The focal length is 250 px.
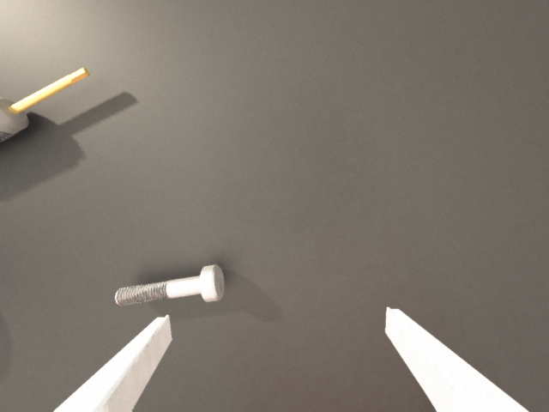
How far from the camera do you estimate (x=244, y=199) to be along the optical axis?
16.5 cm

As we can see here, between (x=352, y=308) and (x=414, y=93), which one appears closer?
(x=414, y=93)

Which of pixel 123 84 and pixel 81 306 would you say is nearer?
pixel 123 84

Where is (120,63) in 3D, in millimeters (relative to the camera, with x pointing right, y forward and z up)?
(-97, 154, 89)

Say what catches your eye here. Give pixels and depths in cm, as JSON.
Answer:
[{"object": "bolt", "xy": [176, 288], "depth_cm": 16.0}, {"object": "screwdriver", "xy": [15, 112], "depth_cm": 15.0}]

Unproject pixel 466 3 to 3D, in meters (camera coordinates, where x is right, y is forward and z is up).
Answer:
(0.110, 0.142, 0.116)

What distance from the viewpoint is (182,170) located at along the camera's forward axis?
0.538 ft

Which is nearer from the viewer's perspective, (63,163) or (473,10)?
(473,10)

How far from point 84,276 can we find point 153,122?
0.404ft

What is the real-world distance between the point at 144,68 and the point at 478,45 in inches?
7.94

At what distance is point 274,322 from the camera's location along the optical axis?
18.0cm

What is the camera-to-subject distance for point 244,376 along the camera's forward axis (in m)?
0.188

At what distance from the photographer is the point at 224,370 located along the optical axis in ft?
0.616

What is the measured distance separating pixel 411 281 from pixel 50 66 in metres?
0.276

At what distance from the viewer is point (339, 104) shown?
0.153 metres

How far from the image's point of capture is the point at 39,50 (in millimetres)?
155

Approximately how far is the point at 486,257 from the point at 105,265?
26.4cm

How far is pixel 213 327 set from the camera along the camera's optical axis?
0.598 ft
